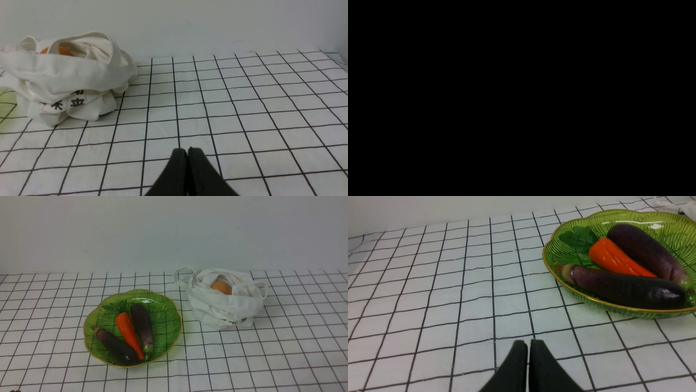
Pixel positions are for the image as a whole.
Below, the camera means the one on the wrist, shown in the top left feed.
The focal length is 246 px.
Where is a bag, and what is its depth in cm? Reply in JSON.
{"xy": [65, 79], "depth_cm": 32.2}
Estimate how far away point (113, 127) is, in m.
0.377
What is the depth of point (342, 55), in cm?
55.9
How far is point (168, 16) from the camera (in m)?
0.509
